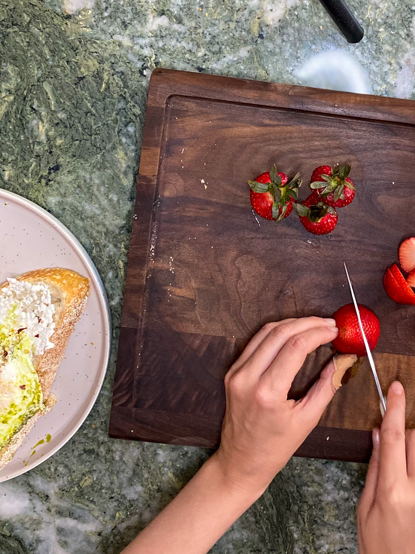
Query: Across, is the strawberry at (274, 194) bigger than 0.01 m?
(A) Yes (B) No
Result: (A) Yes
Query: What's the z-distance of the strawberry at (274, 194) from the camera?
(A) 0.205 m (B) 0.377 m
Result: (B) 0.377 m
